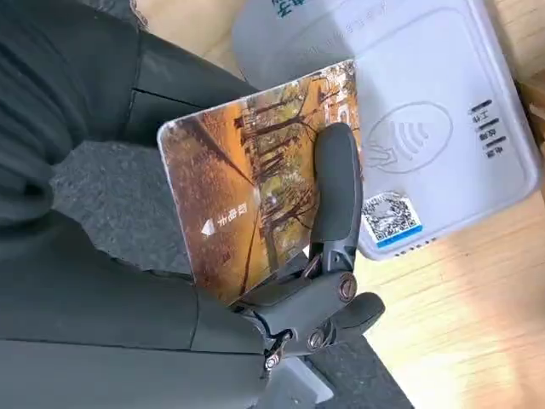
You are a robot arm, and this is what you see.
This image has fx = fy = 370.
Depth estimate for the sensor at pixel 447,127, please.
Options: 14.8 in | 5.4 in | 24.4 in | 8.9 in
5.4 in
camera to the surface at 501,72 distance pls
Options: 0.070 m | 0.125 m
0.125 m
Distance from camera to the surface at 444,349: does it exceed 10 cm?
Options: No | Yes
Yes
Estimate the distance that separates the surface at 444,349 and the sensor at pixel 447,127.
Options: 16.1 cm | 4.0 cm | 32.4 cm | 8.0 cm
16.1 cm
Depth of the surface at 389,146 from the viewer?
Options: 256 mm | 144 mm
144 mm
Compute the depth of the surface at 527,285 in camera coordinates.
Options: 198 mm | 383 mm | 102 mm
198 mm
